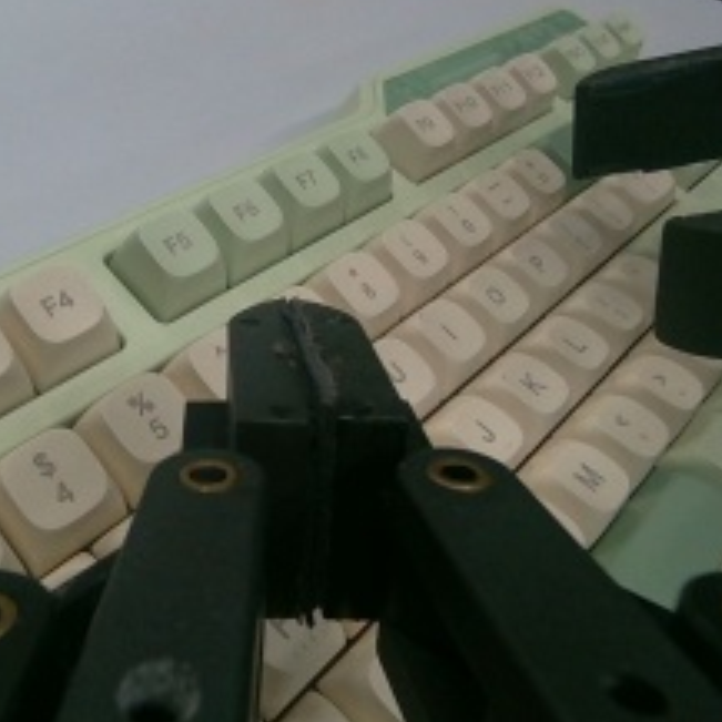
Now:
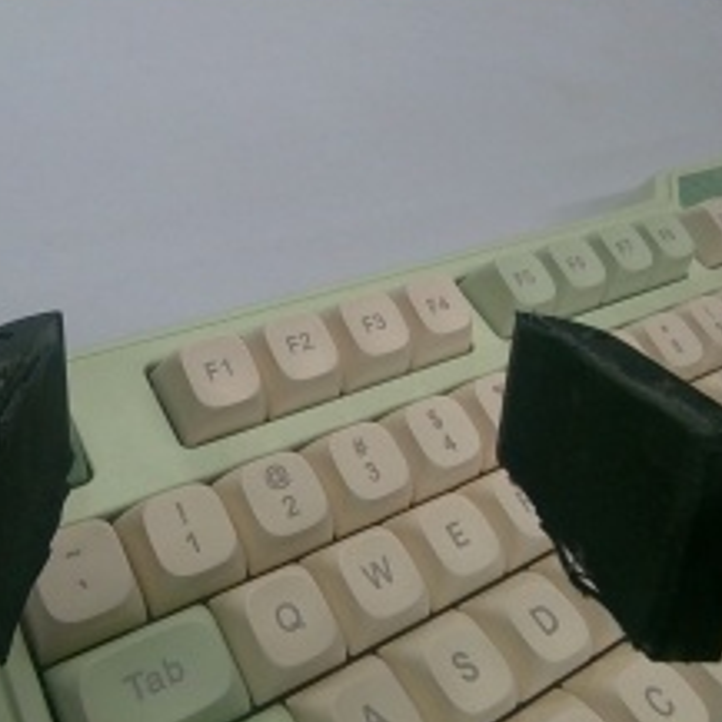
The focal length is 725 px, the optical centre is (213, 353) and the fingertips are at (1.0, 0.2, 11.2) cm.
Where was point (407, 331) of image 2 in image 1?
[11, 349]
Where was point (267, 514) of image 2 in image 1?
out of view
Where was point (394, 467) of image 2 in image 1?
out of view
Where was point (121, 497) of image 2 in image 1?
out of view
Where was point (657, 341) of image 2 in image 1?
[343, 291]
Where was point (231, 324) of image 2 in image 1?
out of view
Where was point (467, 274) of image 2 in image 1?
[116, 248]
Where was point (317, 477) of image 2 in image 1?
out of view
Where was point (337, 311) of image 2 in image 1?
out of view
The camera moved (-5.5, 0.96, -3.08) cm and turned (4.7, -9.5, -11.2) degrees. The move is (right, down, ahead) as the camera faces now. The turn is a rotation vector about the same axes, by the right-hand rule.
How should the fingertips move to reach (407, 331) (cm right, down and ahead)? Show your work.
Same point in image 1: (11, 349)
Lens distortion: small
With the camera's turn undone = (11, 349) rotated by (-4.7, 9.5, 11.2) degrees = (134, 381)
Shift in x = 134 − 407 = -273 px
Pixels from centre = 134 − 213 = -79 px
Depth = (focal length × move right − pixels from centre × move ahead) / shift = (725 × (-5.5) − (-79) × (-3.08)) / (-273) = (-3987.5 − 243.32) / (-273) = -4230.82 / (-273) = 15.5 cm
Right of the camera = (x − centre x) × depth / focal length = (407 − 213) × 15.5 / 725 = 4.1 cm
Down from the camera = (y − centre y) × depth / focal length = (331 − 353) × 15.5 / 725 = -0.5 cm
From the fingertips = (right, down, depth) − fingertips = (4.1, -0.5, 15.5) − (1.0, 0.2, 11.2) = (3.1, -0.7, 4.3) cm
Would the fingertips close on that exact spot? no
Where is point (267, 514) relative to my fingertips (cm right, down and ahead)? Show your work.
Same point in image 1: out of view, so can't triangulate
Depth ≈ 12.3 cm
Right of the camera = (x − centre x) × depth / focal length = (267 − 213) × 12.3 / 725 = 0.9 cm
Down from the camera = (y − centre y) × depth / focal length = (514 − 353) × 12.3 / 725 = 2.7 cm
From the fingertips = (right, down, depth) − fingertips = (0.9, 2.7, 12.3) − (1.0, 0.2, 11.2) = (-0.1, 2.5, 1.1) cm
Would the fingertips close on that exact spot? no
